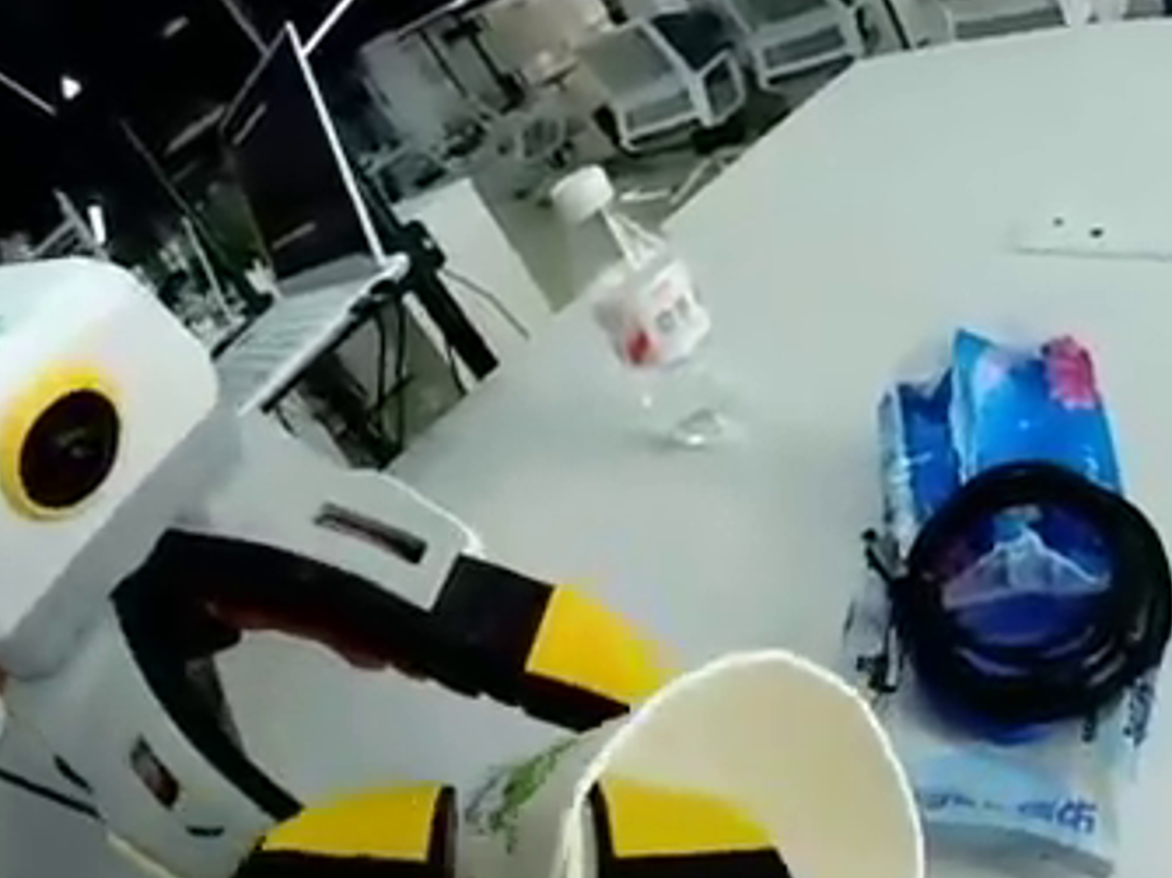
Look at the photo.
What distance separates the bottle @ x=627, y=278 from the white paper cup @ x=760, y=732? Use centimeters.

~30.9 centimeters

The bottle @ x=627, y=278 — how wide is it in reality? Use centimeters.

~5.5 centimeters

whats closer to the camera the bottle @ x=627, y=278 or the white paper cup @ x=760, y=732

The white paper cup

